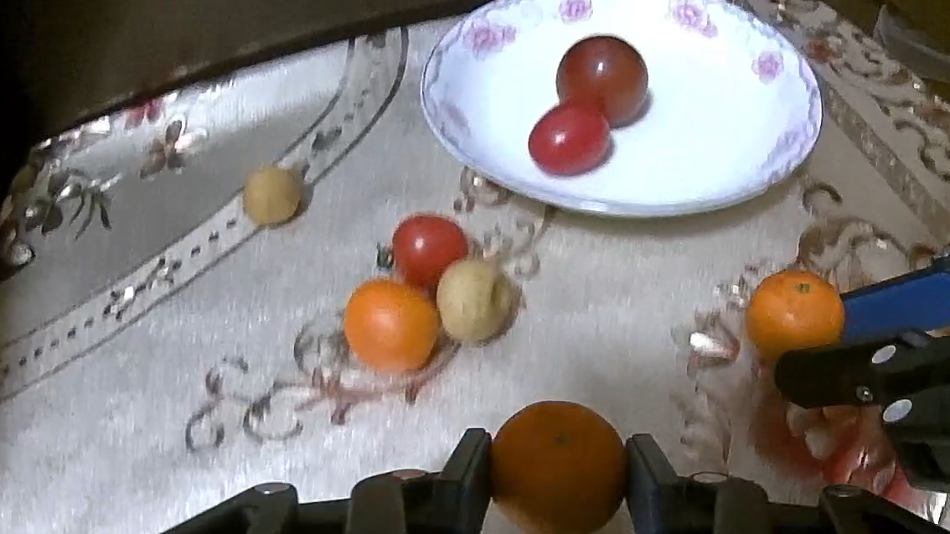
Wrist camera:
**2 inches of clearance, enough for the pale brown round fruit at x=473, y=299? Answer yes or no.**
Yes.

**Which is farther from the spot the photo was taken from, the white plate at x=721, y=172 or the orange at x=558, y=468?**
The white plate.

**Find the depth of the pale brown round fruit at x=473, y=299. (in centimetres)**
Approx. 21.0 centimetres.

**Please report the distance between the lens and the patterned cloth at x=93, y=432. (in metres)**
Approx. 0.191 metres.

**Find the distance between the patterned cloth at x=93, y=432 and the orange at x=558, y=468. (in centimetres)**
Approx. 19.2 centimetres.

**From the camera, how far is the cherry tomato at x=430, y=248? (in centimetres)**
Approx. 22.1 centimetres.

